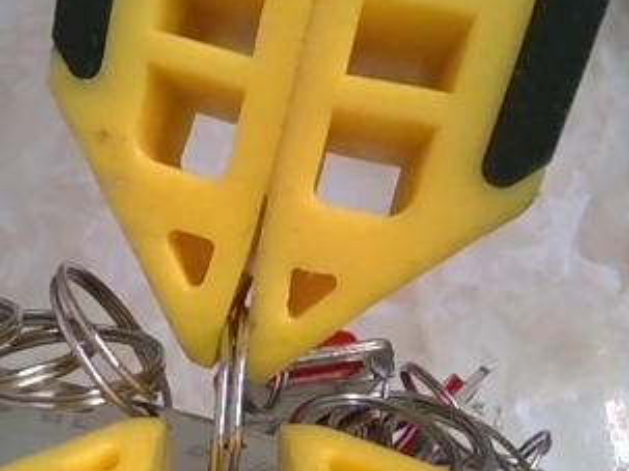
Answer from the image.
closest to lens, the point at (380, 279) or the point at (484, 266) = the point at (380, 279)
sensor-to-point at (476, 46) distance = 0.078 m
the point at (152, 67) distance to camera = 0.082 m
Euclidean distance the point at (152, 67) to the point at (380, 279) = 0.033 m
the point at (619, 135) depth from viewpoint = 0.410 m
